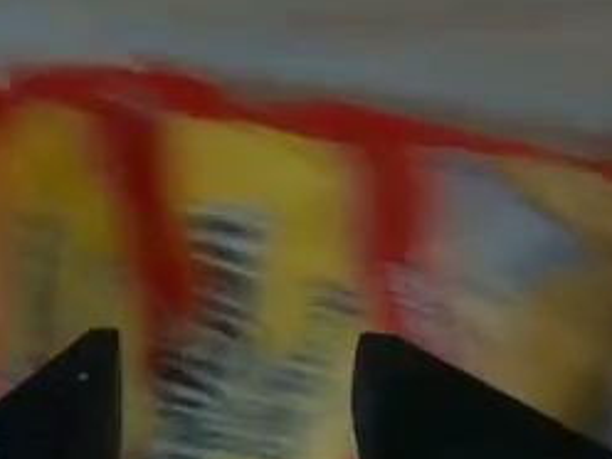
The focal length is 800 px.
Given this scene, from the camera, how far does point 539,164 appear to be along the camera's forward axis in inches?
7.83

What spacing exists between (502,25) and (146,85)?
0.295 ft

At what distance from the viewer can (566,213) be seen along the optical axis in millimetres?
200

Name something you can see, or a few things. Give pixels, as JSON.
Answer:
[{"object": "yellow-and-red packets", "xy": [243, 272]}]

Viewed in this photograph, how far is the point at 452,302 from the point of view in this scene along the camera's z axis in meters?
0.207

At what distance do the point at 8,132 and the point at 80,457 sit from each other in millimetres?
167

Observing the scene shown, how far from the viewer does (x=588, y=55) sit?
195 mm

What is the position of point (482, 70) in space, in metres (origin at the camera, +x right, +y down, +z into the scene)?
(0.041, -0.038, 0.199)

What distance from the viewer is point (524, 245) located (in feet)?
0.665

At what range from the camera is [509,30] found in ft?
0.643

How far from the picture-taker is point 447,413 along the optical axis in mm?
82

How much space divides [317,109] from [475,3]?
4.5 centimetres

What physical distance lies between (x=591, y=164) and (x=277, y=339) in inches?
3.44

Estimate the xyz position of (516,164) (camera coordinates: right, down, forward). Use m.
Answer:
(0.049, -0.015, 0.199)

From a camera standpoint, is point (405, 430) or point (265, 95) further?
point (265, 95)

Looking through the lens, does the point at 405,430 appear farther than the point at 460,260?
No

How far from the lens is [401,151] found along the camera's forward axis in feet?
0.662
